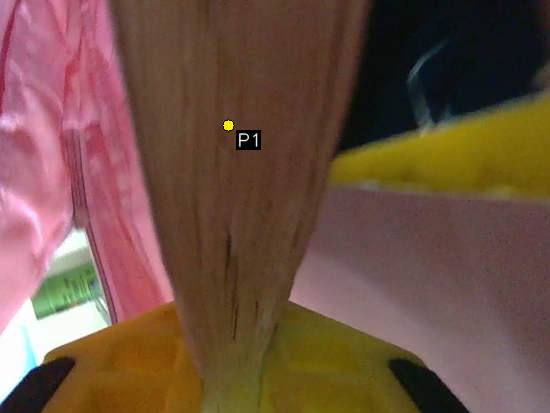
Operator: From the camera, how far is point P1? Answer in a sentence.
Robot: Looking through the camera, point P1 is about 0.057 metres away.
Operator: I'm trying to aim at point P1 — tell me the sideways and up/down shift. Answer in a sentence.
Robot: To aim the arm at point P1, jog it 0.001 metres to the left and 0.052 metres up.
